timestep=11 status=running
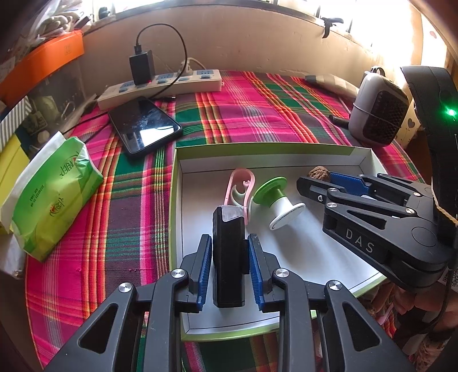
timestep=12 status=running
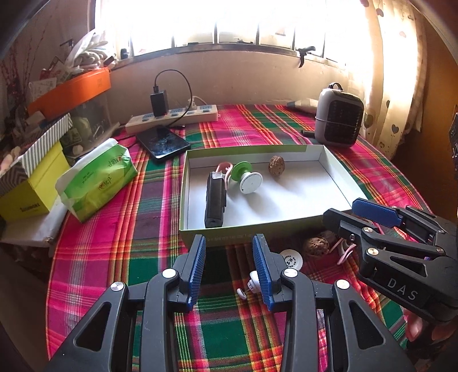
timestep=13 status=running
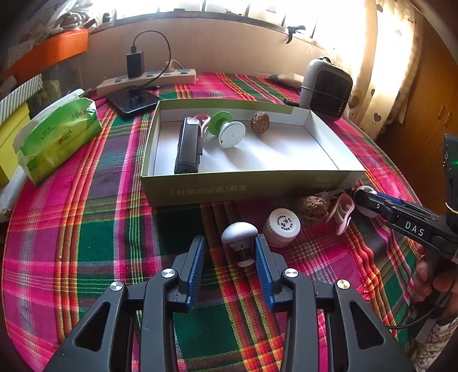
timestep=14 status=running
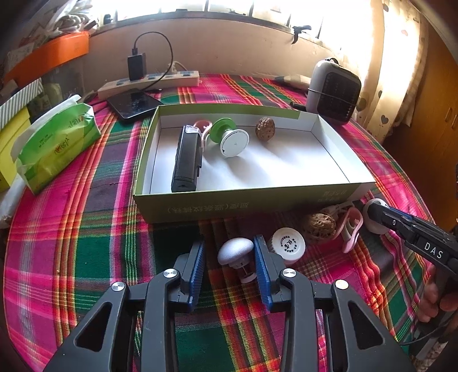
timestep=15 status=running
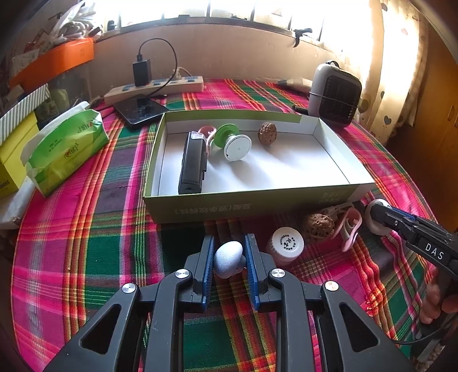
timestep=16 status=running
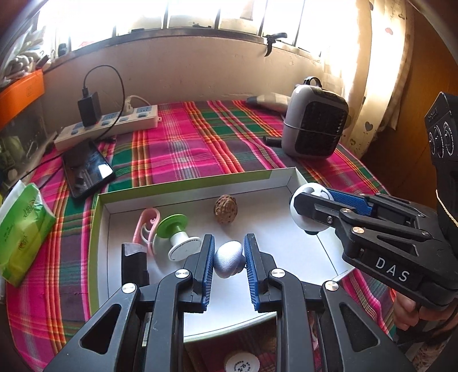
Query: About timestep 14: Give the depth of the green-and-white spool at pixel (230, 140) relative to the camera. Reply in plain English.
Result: The green-and-white spool at pixel (230, 140) is at a depth of 17.2 centimeters.
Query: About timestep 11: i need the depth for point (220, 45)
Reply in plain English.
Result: Along the camera's viewing axis, point (220, 45) is 33.5 centimeters out.
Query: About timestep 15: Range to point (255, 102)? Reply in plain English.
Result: Point (255, 102) appears at a camera distance of 34.0 centimeters.
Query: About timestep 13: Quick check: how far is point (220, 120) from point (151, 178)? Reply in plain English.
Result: Measured point to point, point (220, 120) and point (151, 178) are 12.1 centimeters apart.
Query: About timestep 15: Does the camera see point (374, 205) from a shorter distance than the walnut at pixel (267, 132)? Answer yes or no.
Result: Yes
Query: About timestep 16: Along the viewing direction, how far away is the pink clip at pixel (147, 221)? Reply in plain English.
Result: The pink clip at pixel (147, 221) lies at roughly 16.2 centimeters from the camera.
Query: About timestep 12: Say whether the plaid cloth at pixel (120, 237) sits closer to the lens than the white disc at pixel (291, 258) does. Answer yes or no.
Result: No
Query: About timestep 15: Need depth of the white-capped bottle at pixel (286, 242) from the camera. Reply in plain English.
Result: The white-capped bottle at pixel (286, 242) lies at roughly 12.4 centimeters from the camera.
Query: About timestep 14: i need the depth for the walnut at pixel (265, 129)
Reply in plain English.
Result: The camera sees the walnut at pixel (265, 129) at a depth of 20.1 centimeters.
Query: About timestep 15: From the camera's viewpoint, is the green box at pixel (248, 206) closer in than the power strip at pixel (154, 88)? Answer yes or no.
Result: Yes
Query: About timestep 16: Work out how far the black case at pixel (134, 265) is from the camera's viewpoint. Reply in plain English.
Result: The camera is separated from the black case at pixel (134, 265) by 11.5 centimeters.
